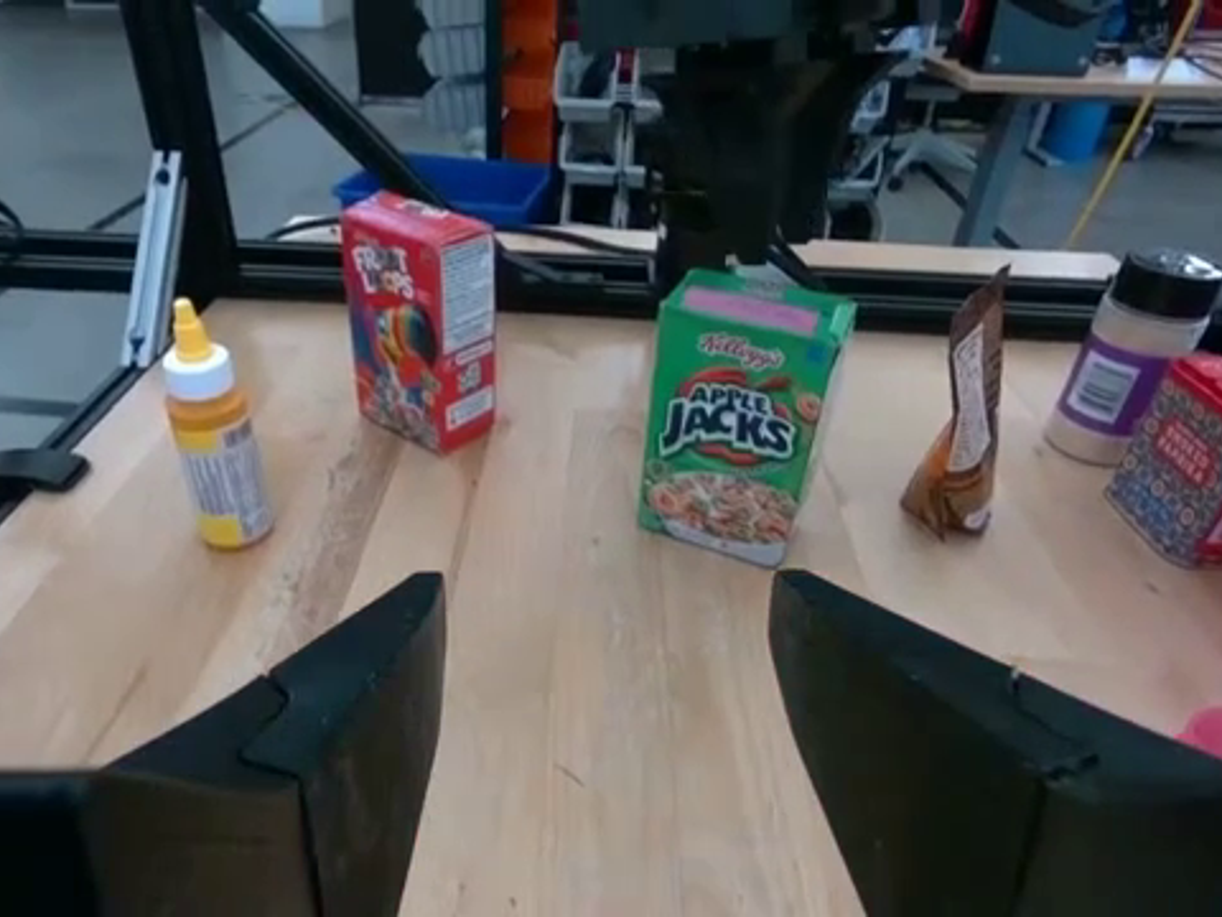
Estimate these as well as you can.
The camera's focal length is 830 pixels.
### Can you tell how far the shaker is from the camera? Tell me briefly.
It's roughly 17 inches from the lens.

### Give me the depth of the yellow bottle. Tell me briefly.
I'd say 14 inches.

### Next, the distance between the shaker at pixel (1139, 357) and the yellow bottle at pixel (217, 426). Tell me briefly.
I'd say 18 inches.

